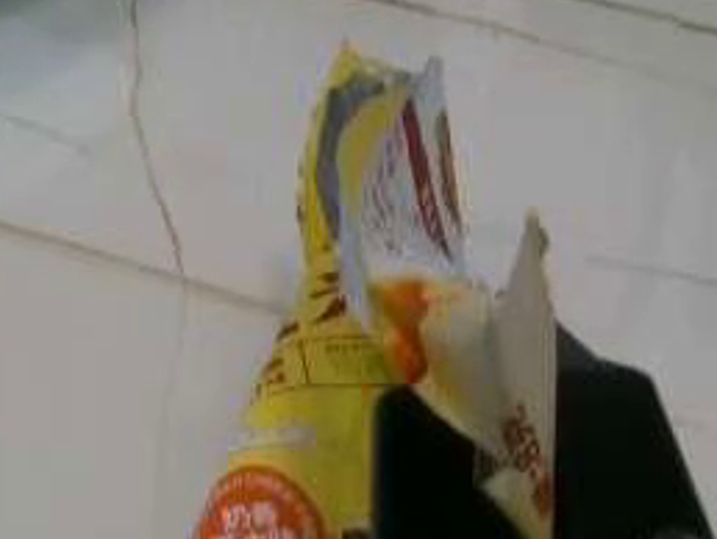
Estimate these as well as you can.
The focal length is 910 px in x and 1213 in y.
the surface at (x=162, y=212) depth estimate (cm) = 19.7
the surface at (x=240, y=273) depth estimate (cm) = 18.3
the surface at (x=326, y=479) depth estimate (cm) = 12.3
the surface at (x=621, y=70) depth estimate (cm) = 25.5
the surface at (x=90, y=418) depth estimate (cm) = 15.5
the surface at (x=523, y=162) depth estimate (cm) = 21.8
